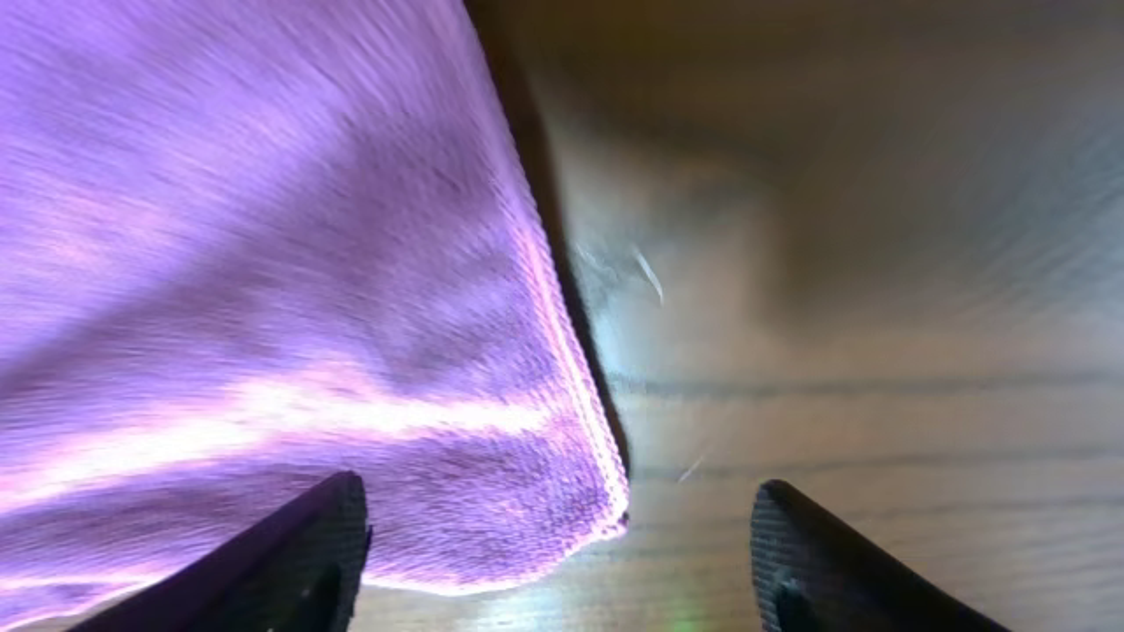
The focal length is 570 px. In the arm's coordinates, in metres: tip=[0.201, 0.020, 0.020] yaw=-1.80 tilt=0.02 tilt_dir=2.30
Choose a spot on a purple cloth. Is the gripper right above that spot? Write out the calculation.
Purple cloth: at (287, 322)
Spot straight below the gripper: (558, 407)
Gap right in the image ≈ -0.057 m
Gap up in the image ≈ 0.020 m
Image right, in the arm's axes = (cos(yaw), sin(yaw)) = (cos(-1.80), sin(-1.80)) = (-0.227, -0.974)
Image up, in the arm's axes = (-sin(yaw), cos(yaw)) = (0.974, -0.227)
Move = gap right · image right + gap up · image up = -0.057 · (-0.227, -0.974) + 0.020 · (0.974, -0.227) = (0.032, 0.051) m
Goal = tip + move = (0.201, 0.020) + (0.032, 0.051) = (0.233, 0.071) m
Distance to move = √(0.032² + 0.051²) = 0.060 m
Lined up (within 0.02 m)? 0.060 ≥ 0.02, so no
